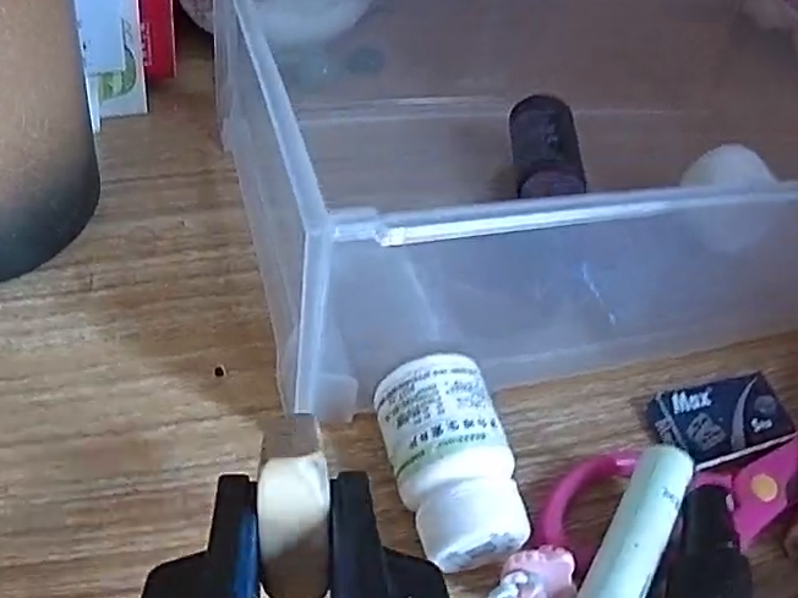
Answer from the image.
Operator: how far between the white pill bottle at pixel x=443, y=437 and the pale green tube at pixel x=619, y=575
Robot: The white pill bottle at pixel x=443, y=437 and the pale green tube at pixel x=619, y=575 sit about 5.4 centimeters from each other.
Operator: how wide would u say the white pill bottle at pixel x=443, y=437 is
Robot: A grasp on the white pill bottle at pixel x=443, y=437 requires a jaw opening of about 2.8 centimeters.
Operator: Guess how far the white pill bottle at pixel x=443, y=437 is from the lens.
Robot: Along the camera's viewing axis, the white pill bottle at pixel x=443, y=437 is 17.2 centimeters out.
